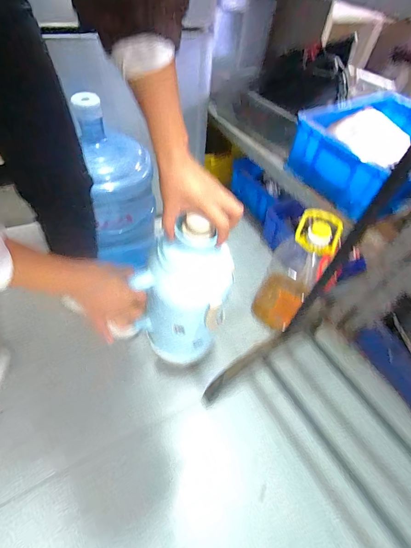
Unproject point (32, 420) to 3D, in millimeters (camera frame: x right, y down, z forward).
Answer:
(-407, 345, 645)

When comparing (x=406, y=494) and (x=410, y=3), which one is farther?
(x=406, y=494)

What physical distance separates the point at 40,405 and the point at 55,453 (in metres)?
0.116

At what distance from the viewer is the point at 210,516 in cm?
63.9

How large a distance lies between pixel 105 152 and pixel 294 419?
77.1 cm

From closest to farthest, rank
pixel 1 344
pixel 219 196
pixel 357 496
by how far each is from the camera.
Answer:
pixel 219 196, pixel 357 496, pixel 1 344

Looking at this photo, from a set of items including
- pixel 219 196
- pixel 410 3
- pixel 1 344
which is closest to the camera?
pixel 219 196

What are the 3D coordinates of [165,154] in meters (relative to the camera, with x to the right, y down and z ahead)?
(-0.047, -0.143, 0.327)

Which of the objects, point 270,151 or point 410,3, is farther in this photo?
point 270,151

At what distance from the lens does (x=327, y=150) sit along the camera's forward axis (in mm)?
618

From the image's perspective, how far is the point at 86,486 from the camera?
0.632 m

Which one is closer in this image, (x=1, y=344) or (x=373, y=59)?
(x=1, y=344)

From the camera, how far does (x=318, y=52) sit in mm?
856

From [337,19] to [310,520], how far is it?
136.0 centimetres

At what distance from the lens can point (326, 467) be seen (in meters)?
0.611

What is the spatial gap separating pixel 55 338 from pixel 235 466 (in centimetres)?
56.5

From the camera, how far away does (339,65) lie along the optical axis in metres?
0.793

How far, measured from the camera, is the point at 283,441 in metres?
0.645

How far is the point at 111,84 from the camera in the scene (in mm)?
557

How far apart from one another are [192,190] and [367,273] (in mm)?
514

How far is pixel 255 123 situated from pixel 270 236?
348 millimetres

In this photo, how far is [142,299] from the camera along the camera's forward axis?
15.97 inches

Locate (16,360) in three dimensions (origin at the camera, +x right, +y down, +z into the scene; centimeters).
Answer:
(-46.4, 21.2, 67.5)
